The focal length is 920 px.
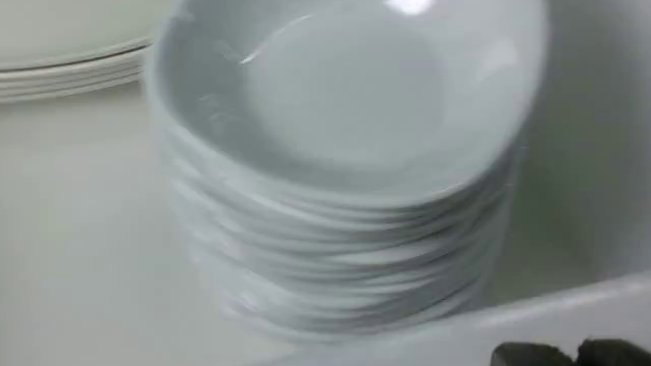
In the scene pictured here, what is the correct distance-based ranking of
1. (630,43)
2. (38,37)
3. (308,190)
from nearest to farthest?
1. (308,190)
2. (630,43)
3. (38,37)

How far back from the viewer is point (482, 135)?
0.947 ft

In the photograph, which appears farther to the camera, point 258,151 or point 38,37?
point 38,37

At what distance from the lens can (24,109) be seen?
1.526 feet

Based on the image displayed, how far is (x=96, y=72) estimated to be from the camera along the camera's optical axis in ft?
1.44

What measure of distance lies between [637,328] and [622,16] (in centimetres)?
12.6

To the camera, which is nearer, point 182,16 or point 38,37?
point 182,16

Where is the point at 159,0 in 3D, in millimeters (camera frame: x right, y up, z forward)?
(-81, 90, 448)

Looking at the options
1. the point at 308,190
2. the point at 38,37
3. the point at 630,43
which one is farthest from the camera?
the point at 38,37

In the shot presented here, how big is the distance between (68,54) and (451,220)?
22.2cm

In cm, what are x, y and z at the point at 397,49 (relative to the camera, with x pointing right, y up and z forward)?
(2.4, 4.6, 32.0)

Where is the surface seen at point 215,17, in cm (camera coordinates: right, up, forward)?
(-3.8, 5.8, 32.0)

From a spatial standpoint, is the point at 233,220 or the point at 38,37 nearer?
the point at 233,220

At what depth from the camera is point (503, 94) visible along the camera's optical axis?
29.5 cm

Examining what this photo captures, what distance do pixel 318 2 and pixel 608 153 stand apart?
13.0cm

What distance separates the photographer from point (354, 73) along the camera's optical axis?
317mm

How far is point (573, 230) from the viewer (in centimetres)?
41.6

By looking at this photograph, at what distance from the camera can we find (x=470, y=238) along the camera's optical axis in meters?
0.31

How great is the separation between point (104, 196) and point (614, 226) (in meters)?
0.23

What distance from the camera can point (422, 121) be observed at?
0.30 metres

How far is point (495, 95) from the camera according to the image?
297mm

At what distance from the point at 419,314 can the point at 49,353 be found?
172mm

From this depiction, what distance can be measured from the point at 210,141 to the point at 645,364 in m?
0.19
